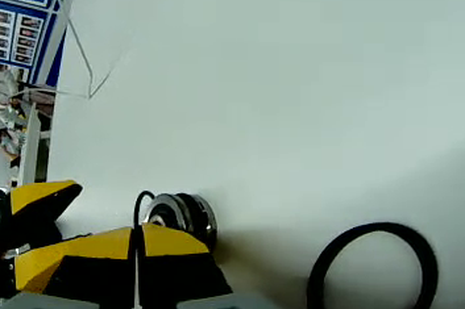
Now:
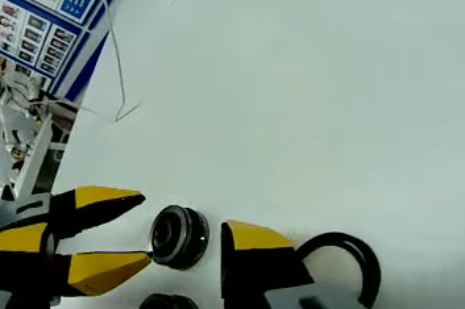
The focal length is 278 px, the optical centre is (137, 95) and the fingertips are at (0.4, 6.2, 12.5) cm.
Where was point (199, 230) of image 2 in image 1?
[202, 220]
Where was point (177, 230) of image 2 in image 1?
[174, 221]
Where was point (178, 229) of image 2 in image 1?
[175, 220]
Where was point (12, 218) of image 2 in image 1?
out of view
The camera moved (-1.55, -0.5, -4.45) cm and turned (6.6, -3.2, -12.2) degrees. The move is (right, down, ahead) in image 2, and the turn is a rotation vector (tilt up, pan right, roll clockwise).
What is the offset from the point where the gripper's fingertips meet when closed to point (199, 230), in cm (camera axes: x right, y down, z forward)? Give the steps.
Match in image 1: (202, 220)
Lens distortion: large, but it has little effect on this depth
Without the rotation = (202, 220) rotated by (-6.6, 3.2, 12.2) degrees = (189, 276)
Disparity in y = 276 - 230 = 46 px
Pixels from centre = 276 - 95 = 181 px
Depth = (focal length * move down - pixels from centre * move ahead) / disparity = (278 * (-0.5) - 181 * (-4.45)) / 46 = (-139 - (-805.45)) / 46 = 666.45 / 46 = 14.5 cm
Right of the camera: about 3.6 cm
Down from the camera: about 7.9 cm
Offset = (right, down, depth) - fingertips = (3.6, 7.9, 14.5) - (0.4, 6.2, 12.5) = (3.2, 1.7, 2.0) cm
Would closing now pinch that exact spot? no
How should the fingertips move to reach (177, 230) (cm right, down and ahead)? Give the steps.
Match in image 1: (174, 221)
Lens distortion: large, but it has little effect on this depth
Without the rotation = (174, 221) rotated by (-6.6, 3.2, 12.2) degrees = (160, 270)
Disparity in y = 270 - 230 = 40 px
Pixels from centre = 270 - 95 = 175 px
Depth = (focal length * move down - pixels from centre * move ahead) / disparity = (278 * (-0.5) - 175 * (-4.45)) / 40 = (-139 - (-778.75)) / 40 = 639.75 / 40 = 16.0 cm
Right of the camera: about 2.5 cm
Down from the camera: about 8.6 cm
Offset = (right, down, depth) - fingertips = (2.5, 8.6, 16.0) - (0.4, 6.2, 12.5) = (2.1, 2.4, 3.5) cm
Would closing now pinch that exact spot? no
